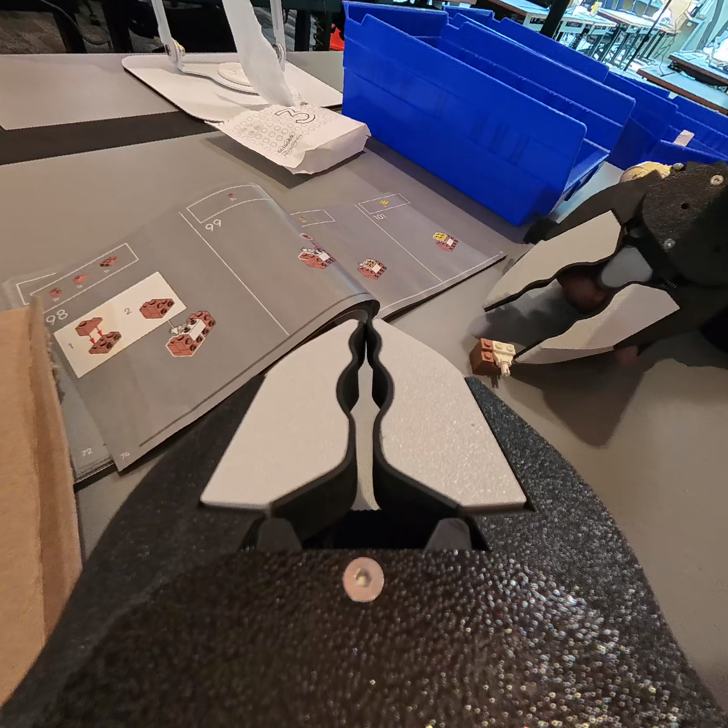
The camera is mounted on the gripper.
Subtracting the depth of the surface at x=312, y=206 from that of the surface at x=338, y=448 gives -21.7 centimeters.
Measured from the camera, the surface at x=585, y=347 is 20.5 centimeters away.
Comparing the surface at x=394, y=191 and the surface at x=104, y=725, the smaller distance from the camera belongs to the surface at x=104, y=725.
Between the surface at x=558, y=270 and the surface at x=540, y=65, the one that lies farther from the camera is the surface at x=540, y=65.
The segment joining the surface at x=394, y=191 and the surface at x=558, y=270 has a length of 19.8 centimeters.
